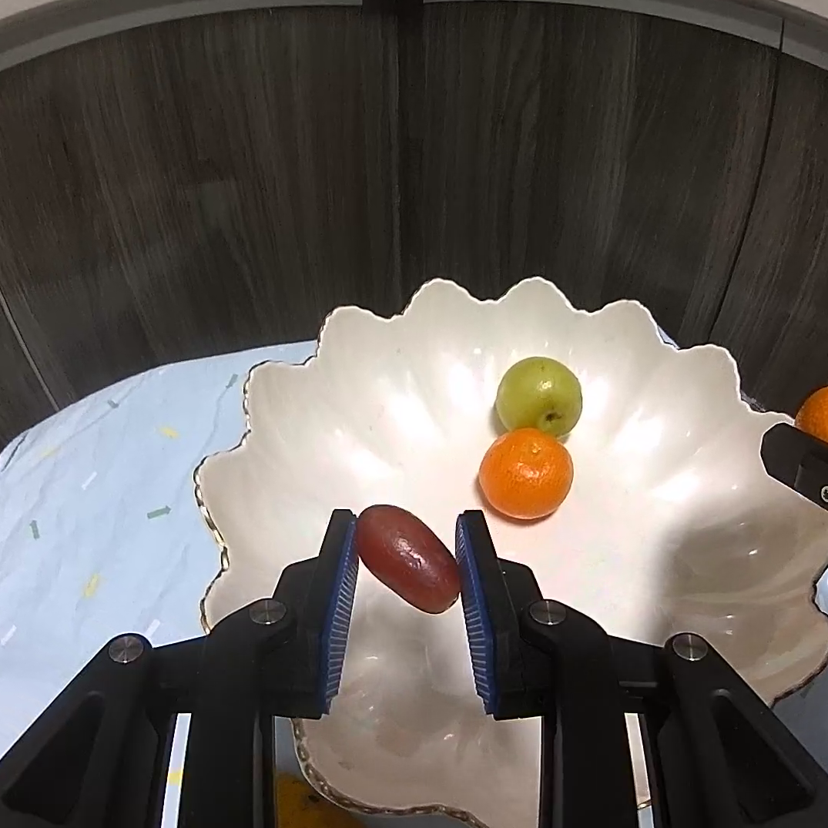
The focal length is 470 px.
### Report the depth value at the white scalloped bowl. I need it in metres.
0.201 metres

### Report the depth value at the dark red oval fruit. I need it in metres.
0.105 metres

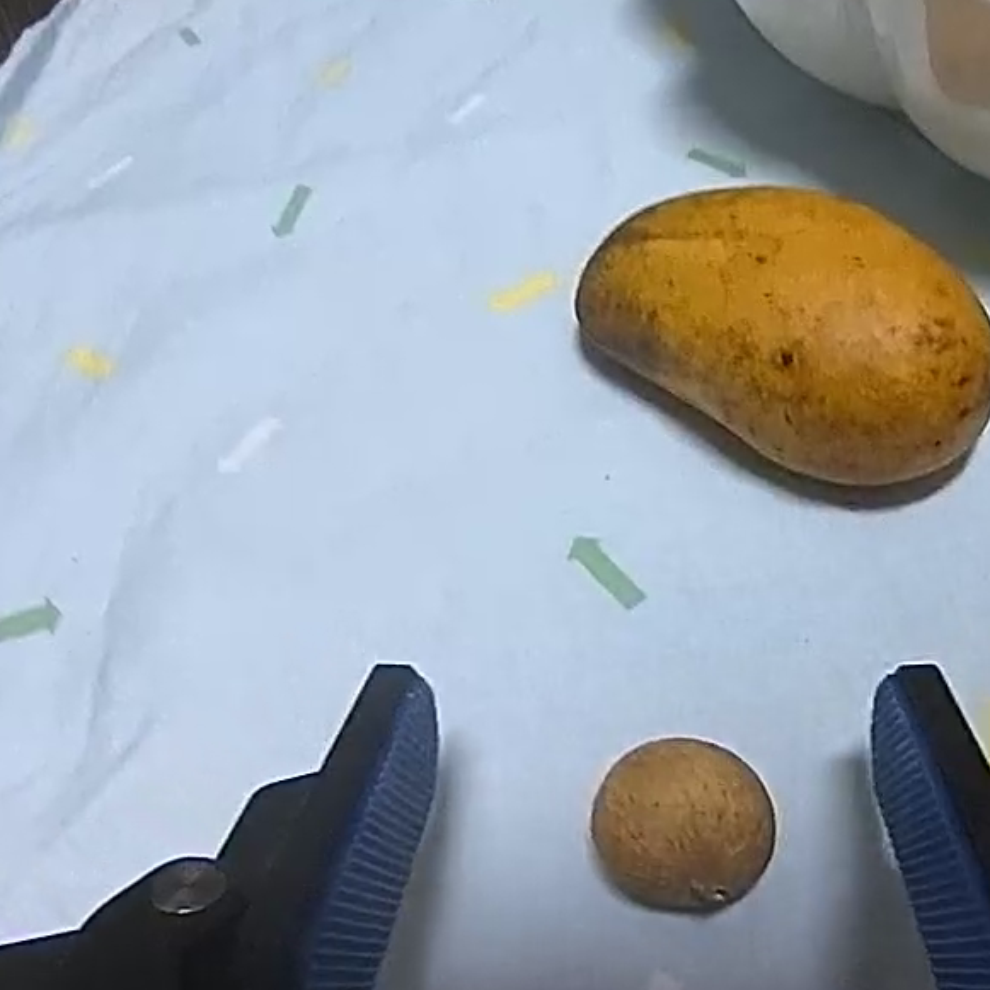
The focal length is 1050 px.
### Report the depth value at the mango. I need it in metres.
0.155 metres

### Report the depth value at the blue cloth. I need it in metres.
0.195 metres

